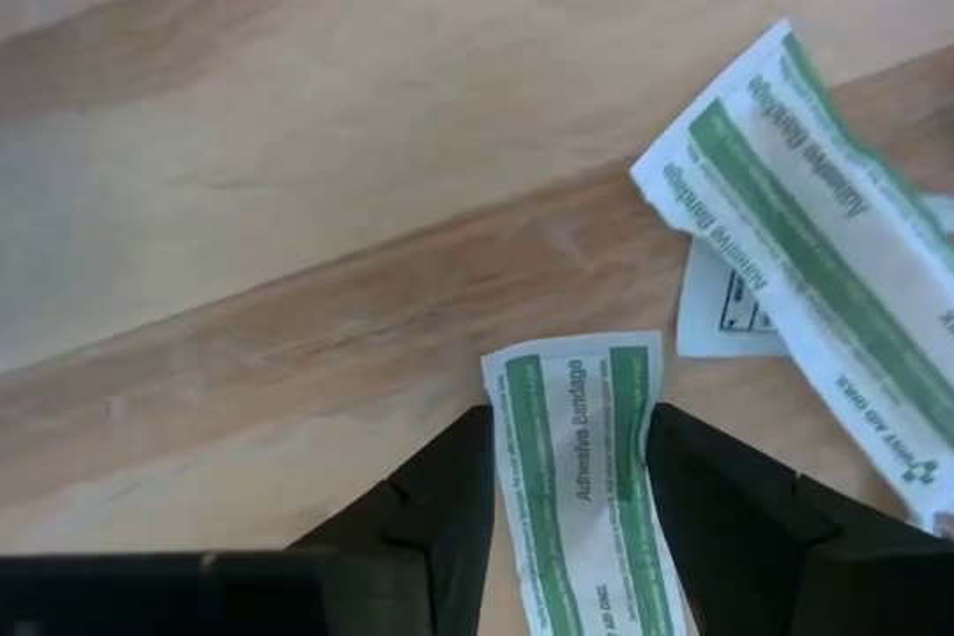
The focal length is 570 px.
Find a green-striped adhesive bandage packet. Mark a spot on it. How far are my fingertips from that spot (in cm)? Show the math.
Where the fingertips would meet: pixel (566, 423), depth: about 11.0 cm
Green-striped adhesive bandage packet: pixel (935, 373), depth: about 9.3 cm
Forward = object depth - fingertip depth = 9.3 - 11.0 = -1.7 cm
Right of the fingertips: about 5.9 cm
Down from the fingertips: about -1.1 cm
Straight-line distance = sqrt(forward^2 + right^2 + down^2) = sqrt((-1.7)^2 + 5.9^2 + (-1.1)^2) = 6.2 cm
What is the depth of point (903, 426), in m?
0.095
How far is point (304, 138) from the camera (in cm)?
8.5
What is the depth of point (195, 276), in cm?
9.2
